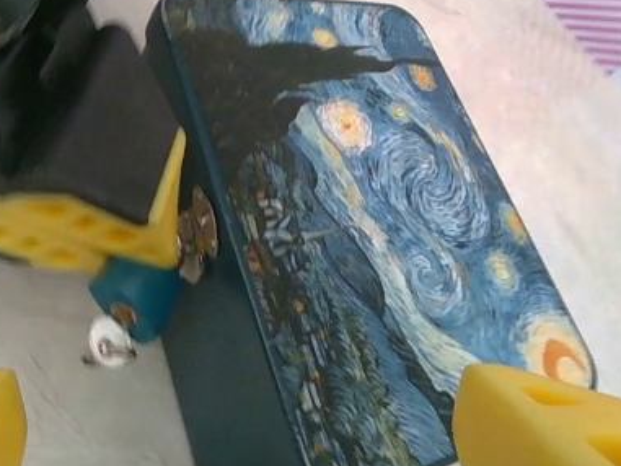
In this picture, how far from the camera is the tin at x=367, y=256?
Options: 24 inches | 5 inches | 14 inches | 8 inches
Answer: 8 inches
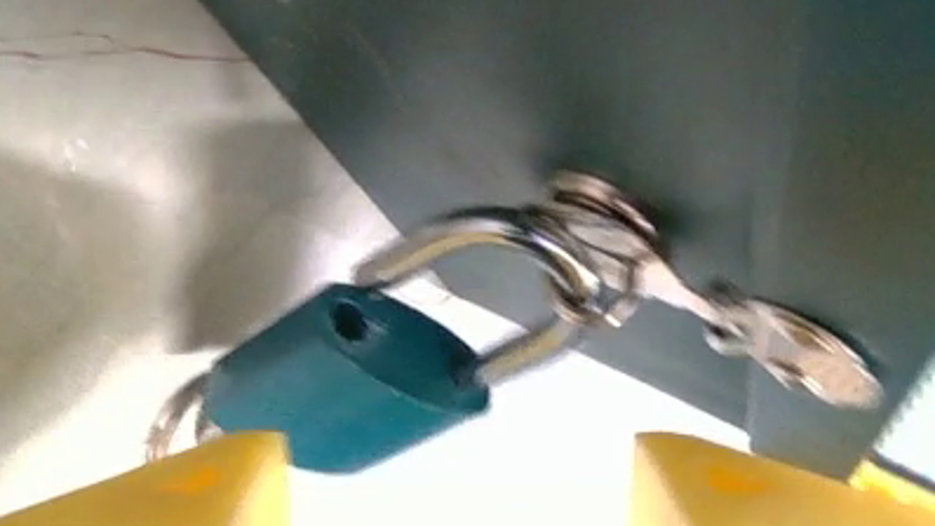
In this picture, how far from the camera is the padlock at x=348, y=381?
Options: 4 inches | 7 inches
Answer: 4 inches
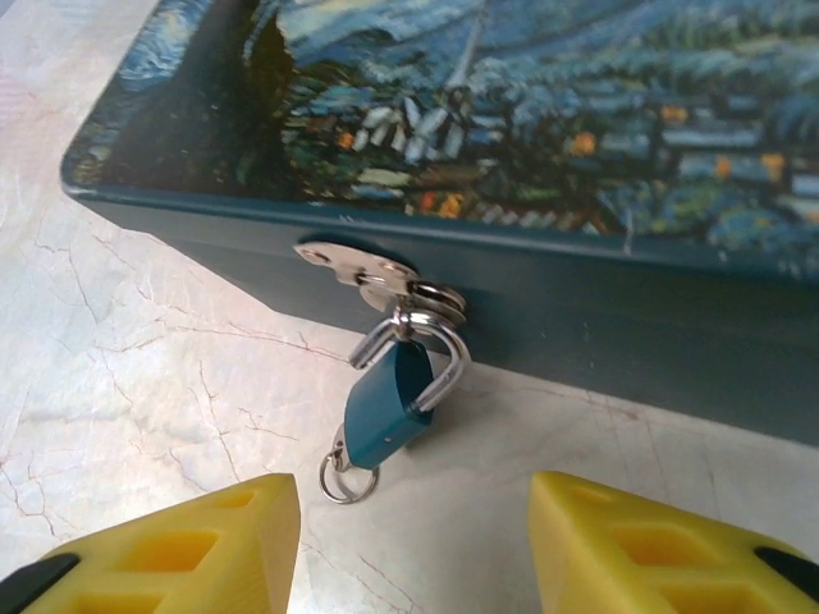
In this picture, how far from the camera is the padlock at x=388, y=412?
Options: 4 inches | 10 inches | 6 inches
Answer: 4 inches
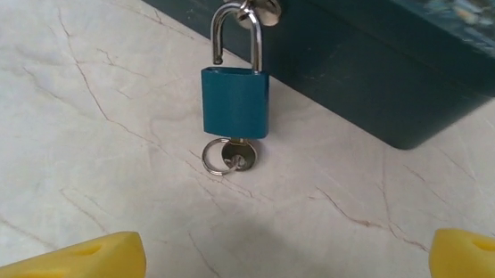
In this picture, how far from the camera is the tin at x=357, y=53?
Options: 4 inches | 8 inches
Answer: 4 inches
